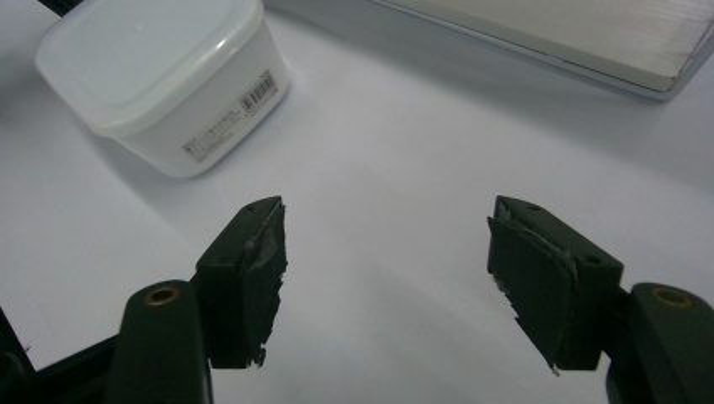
| the container at column 160, row 76 depth (cm) | 18 |
| the surface at column 159, row 174 vs the surface at column 251, row 285 farther | surface at column 159, row 174 |
| the surface at column 564, row 110 depth (cm) | 20 |
| Euclidean distance the surface at column 585, row 315 to the surface at column 159, row 174 (cm) | 25 |
